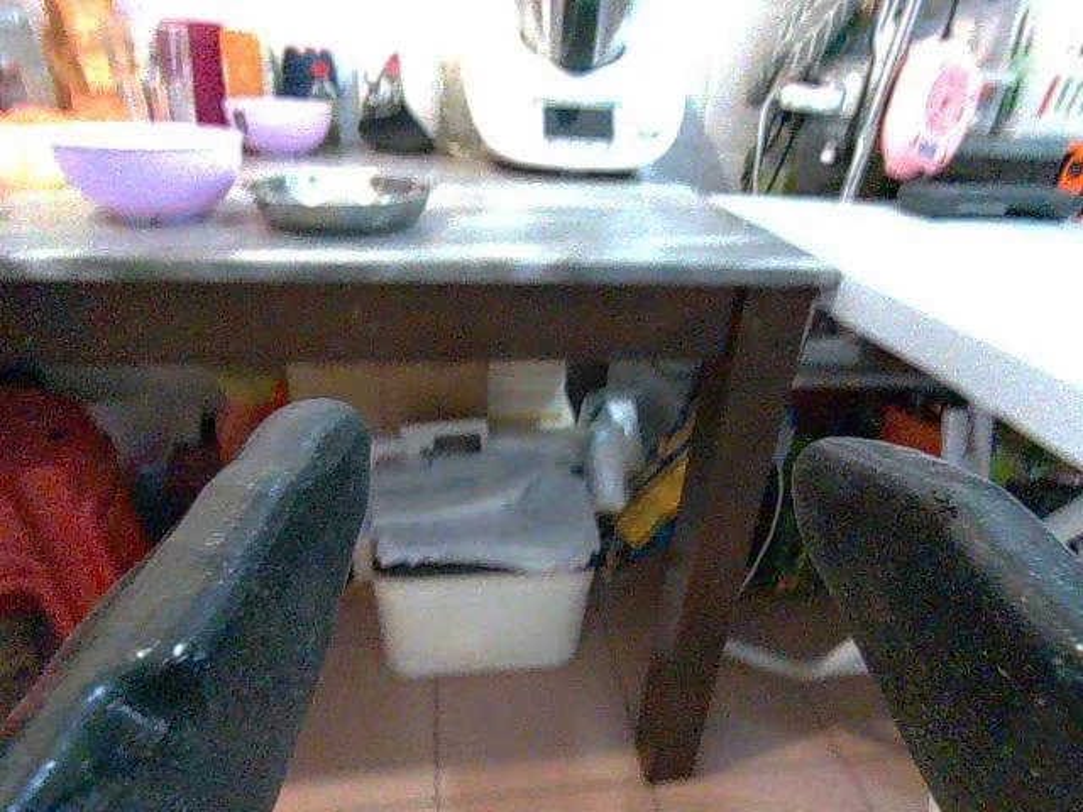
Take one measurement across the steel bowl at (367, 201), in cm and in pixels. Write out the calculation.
True size ≈ 13.2 cm
Endpoints: (256, 201), (427, 201)
Apparent size = 427 − 256 = 171 px
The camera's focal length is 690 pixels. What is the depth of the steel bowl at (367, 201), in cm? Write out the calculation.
Distance from the camera = focal length × true size / apparent size = 690 × 13.2 / 171 = 53.3 cm
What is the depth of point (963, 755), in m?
0.069
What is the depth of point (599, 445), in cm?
109.7
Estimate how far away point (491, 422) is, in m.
1.138
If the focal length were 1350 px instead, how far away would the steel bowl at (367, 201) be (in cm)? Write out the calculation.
Distance from the camera = focal length × true size / apparent size = 1350 × 13.2 / 171 = 104.2 cm
